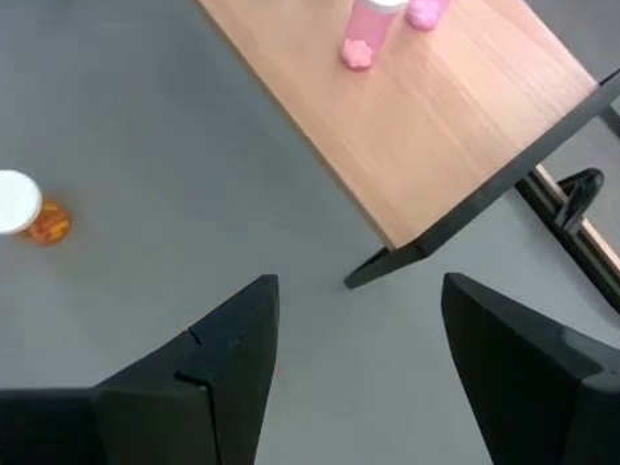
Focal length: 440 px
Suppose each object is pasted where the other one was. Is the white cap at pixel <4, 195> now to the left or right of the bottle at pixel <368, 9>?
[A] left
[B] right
B
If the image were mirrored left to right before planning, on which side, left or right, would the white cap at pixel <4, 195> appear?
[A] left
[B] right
B
